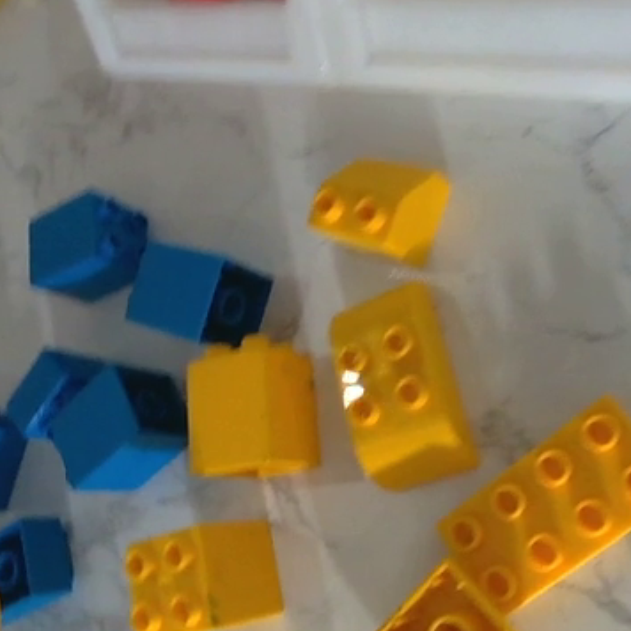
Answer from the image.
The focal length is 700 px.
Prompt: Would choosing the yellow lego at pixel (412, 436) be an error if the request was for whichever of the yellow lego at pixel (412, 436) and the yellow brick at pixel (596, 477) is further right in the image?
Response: Yes.

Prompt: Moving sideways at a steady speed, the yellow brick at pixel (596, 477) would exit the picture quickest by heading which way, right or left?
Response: Right.

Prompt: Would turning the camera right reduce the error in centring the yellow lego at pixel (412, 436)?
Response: Yes.

